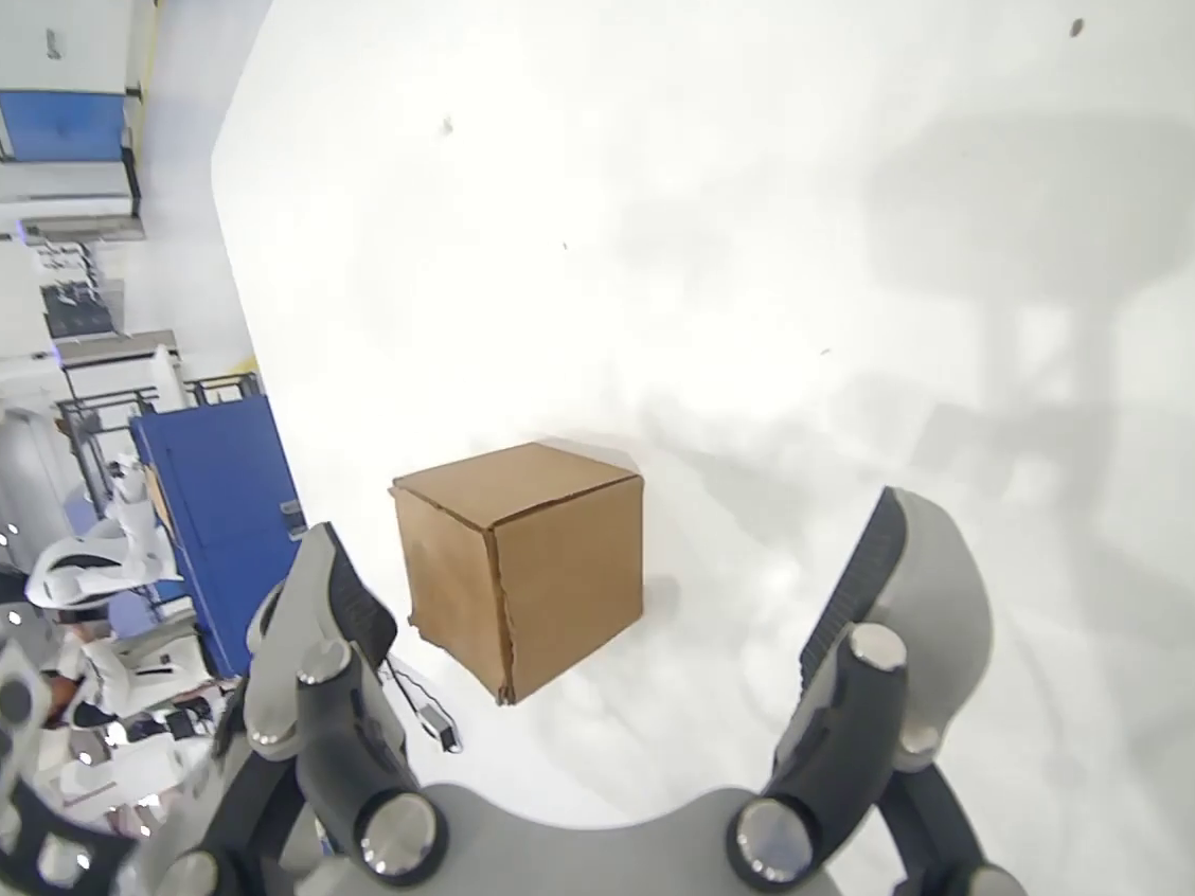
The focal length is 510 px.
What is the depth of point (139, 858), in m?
0.175
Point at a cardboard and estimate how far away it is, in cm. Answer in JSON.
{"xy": [524, 553], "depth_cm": 19.0}
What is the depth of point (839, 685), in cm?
7.3
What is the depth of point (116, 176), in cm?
403.4
